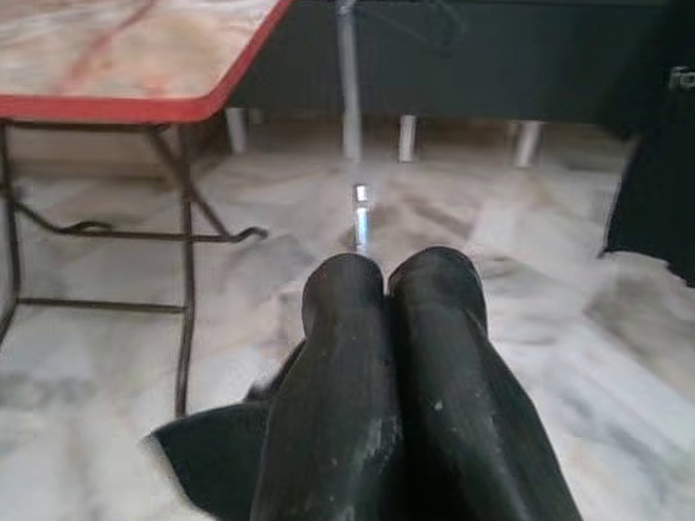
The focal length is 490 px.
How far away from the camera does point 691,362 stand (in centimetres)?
102.8

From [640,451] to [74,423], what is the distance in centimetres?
104.2

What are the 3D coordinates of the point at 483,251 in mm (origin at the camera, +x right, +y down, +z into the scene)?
(362, -23, 1310)

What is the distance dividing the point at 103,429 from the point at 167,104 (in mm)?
789

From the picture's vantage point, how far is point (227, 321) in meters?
1.114

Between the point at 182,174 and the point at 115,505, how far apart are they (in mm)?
564

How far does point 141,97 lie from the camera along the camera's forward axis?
0.331m

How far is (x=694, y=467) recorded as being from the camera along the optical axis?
86.5cm

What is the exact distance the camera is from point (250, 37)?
436 millimetres

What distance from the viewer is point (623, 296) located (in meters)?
1.176

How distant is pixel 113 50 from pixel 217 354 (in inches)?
29.29

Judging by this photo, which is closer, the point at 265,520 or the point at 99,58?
the point at 265,520

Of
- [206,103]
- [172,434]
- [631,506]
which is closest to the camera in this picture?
[172,434]

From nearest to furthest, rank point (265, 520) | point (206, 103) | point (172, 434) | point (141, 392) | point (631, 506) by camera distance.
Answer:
point (265, 520), point (172, 434), point (206, 103), point (631, 506), point (141, 392)

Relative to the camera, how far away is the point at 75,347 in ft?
3.467

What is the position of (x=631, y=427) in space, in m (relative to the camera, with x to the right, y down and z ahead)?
(0.533, 0.312, 0.919)

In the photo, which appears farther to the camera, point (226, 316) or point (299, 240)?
point (299, 240)

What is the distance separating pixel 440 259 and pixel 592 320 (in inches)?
45.75

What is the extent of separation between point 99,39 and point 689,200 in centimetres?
104.8

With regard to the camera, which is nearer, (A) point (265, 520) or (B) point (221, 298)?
(A) point (265, 520)

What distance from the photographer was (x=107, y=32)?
0.440 metres

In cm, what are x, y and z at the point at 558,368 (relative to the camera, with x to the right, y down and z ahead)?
(43.6, 22.3, 101.7)

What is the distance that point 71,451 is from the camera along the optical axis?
881 mm
